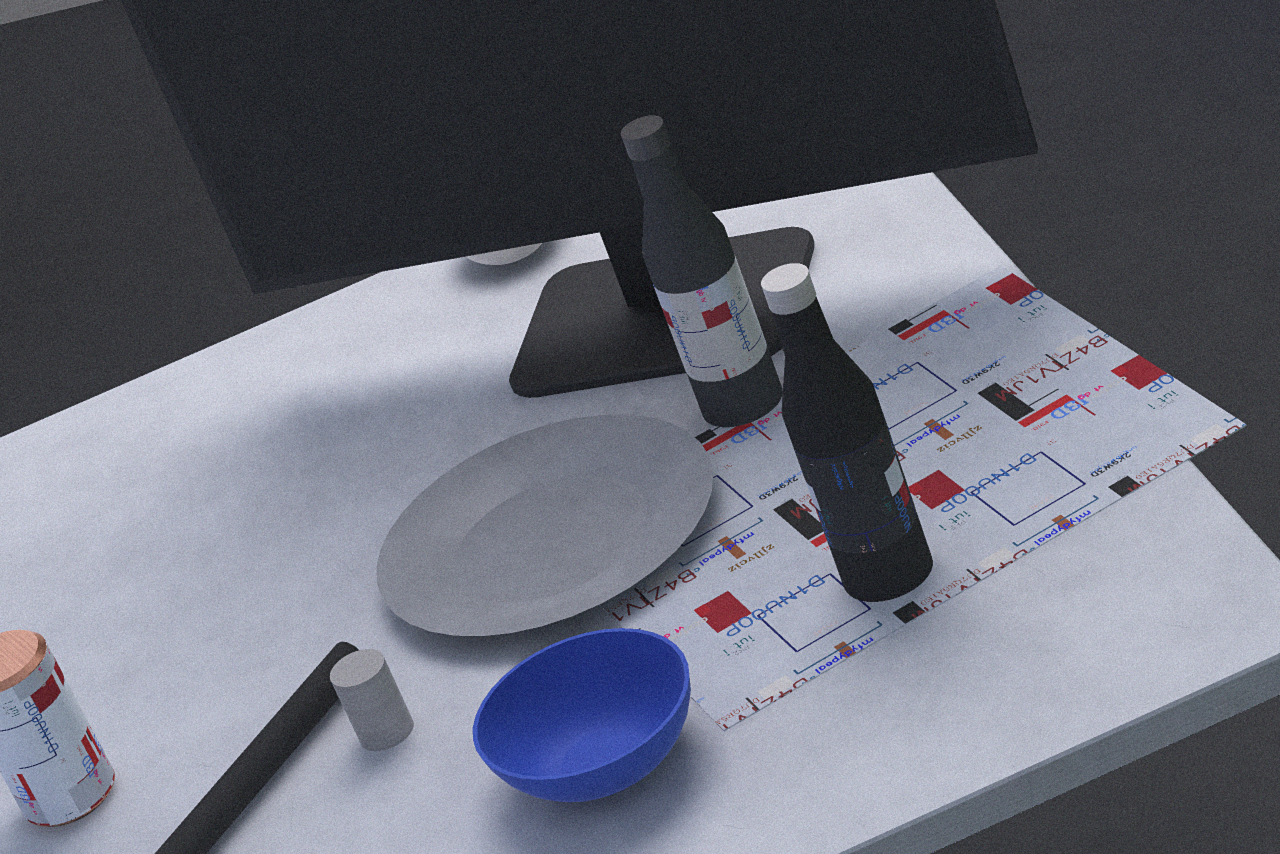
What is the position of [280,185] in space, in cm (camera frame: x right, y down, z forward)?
(-26.9, -18.1, 247.4)

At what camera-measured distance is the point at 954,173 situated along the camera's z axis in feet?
13.21

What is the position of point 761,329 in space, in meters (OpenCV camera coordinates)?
(0.085, -0.068, 2.321)

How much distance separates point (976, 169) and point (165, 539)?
1.79 meters

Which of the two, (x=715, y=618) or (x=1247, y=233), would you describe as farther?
(x=1247, y=233)

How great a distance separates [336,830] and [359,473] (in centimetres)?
41.4

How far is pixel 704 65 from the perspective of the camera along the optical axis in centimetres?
234.4

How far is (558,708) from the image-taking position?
82.34 inches

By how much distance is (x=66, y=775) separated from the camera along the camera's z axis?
2.17 m

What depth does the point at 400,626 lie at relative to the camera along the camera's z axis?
7.400 feet

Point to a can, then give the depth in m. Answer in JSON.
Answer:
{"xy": [46, 737], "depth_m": 2.150}

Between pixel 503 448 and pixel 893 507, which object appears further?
pixel 503 448

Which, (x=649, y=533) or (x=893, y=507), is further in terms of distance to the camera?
(x=649, y=533)

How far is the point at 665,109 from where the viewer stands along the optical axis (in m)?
2.37

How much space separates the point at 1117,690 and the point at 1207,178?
6.437 ft

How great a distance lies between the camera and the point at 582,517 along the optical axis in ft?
7.50

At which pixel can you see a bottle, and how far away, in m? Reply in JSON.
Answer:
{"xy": [845, 449], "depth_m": 2.038}

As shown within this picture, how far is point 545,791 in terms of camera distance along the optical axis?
199.2 centimetres

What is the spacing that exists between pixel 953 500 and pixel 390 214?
53.7cm
